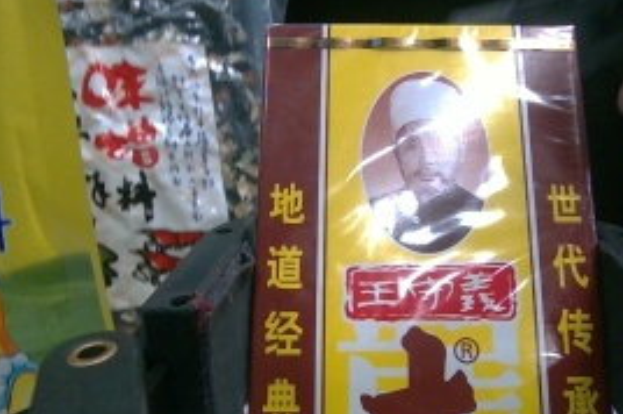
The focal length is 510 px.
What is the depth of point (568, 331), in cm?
7.6
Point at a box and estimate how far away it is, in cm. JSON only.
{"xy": [419, 284], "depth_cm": 7.7}
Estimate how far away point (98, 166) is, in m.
0.225
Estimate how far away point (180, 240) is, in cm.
23.9
